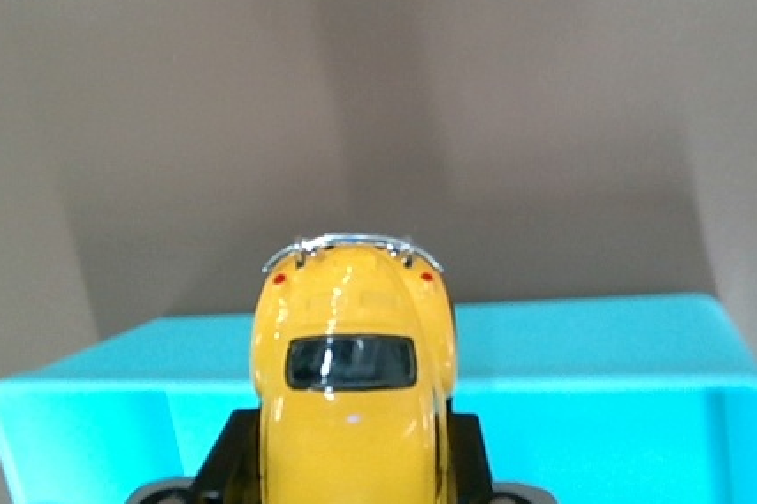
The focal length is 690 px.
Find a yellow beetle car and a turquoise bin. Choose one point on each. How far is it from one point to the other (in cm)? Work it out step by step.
Yellow beetle car: at (354, 319), depth ≈ 14.6 cm
Turquoise bin: at (618, 404), depth ≈ 31.8 cm
Gap in the image plane ≈ 13.0 cm
Depth gap = 31.8 - 14.6 = 17.2 cm
Straight-line distance = sqrt(gap in the image plane^2 + depth gap^2) = sqrt(13.0^2 + 17.2^2) = 21.6 cm
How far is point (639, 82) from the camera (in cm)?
28.5
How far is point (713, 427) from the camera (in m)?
0.31
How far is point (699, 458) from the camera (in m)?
0.31
